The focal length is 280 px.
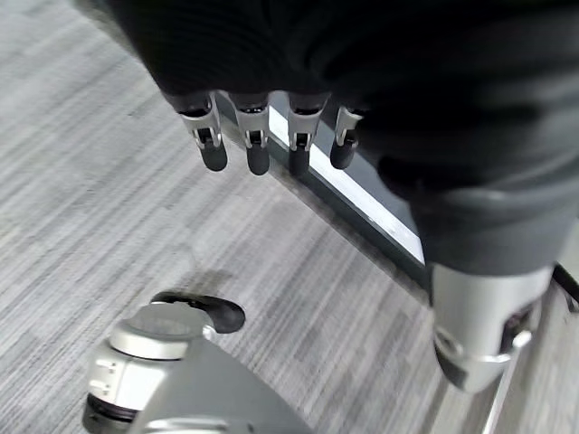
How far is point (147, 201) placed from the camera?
23.25 inches

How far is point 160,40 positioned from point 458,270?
0.290ft

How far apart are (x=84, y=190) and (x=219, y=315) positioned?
1.181 ft

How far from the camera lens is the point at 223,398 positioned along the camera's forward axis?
0.176 m

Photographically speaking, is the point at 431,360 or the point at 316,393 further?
the point at 431,360

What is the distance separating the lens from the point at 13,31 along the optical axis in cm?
57.3

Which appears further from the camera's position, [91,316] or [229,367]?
[91,316]

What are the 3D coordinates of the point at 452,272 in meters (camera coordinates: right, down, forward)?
(0.036, 0.009, 0.066)

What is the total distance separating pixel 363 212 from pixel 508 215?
1.804ft

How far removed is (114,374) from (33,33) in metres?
0.760

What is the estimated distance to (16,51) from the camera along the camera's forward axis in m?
0.568

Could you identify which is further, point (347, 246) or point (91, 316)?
point (347, 246)

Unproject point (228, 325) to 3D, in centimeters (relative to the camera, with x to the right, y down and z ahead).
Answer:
(-13.9, 18.8, 58.0)

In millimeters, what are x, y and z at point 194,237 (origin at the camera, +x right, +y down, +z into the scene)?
(-216, 9, 607)

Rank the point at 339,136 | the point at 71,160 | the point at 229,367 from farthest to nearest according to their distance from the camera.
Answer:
the point at 71,160
the point at 229,367
the point at 339,136

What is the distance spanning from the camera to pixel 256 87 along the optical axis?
0.287 feet

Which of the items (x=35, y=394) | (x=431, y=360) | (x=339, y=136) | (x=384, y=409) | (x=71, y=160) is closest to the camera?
(x=339, y=136)

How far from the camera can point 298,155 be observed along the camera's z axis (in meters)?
0.169

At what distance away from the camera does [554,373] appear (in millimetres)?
864

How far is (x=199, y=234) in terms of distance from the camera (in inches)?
24.06

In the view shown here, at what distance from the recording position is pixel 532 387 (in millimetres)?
822

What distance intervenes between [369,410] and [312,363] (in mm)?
178

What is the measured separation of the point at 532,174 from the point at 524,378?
42.63 inches
